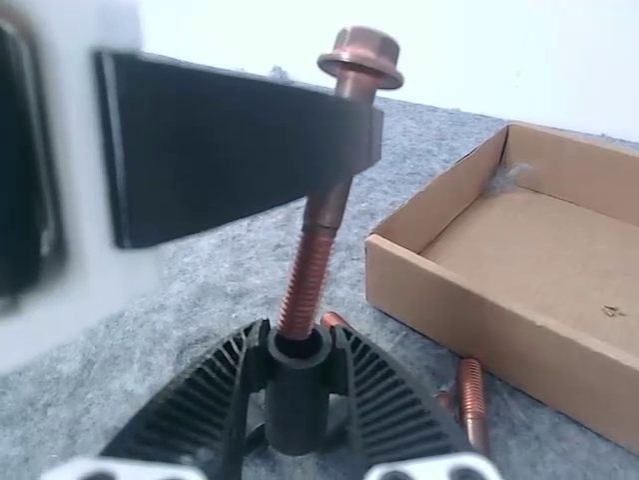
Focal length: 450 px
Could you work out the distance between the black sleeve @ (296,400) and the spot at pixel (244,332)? 2.2 centimeters.
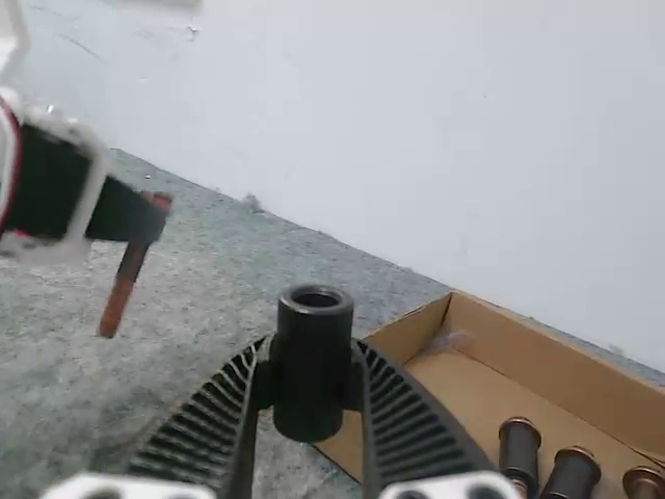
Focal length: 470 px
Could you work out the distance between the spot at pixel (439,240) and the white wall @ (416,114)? 13.9 centimeters.
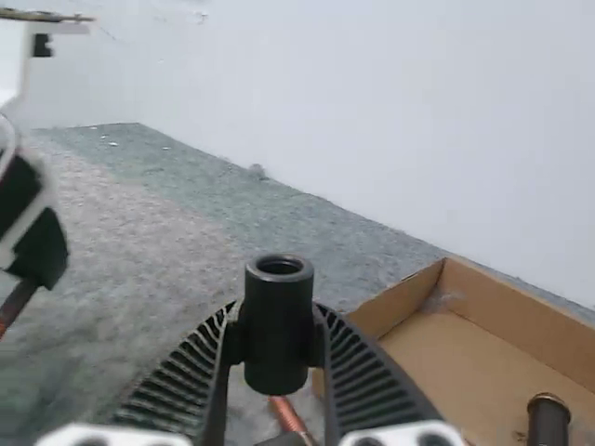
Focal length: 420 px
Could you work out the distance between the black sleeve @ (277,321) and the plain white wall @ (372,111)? 38.5 centimeters.
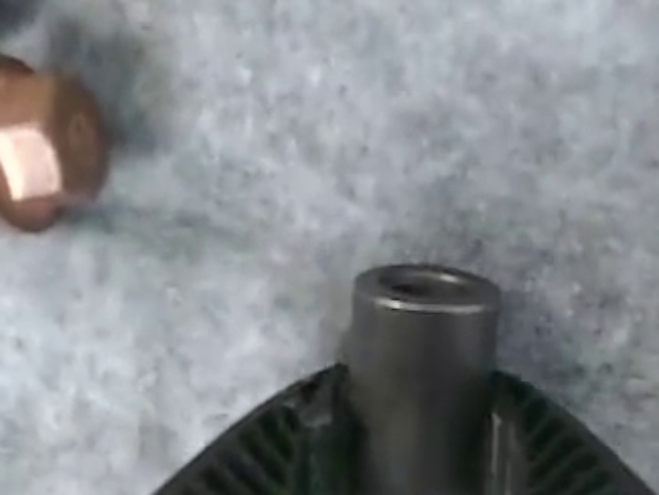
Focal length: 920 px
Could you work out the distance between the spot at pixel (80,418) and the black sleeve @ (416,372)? 5.1 centimeters.
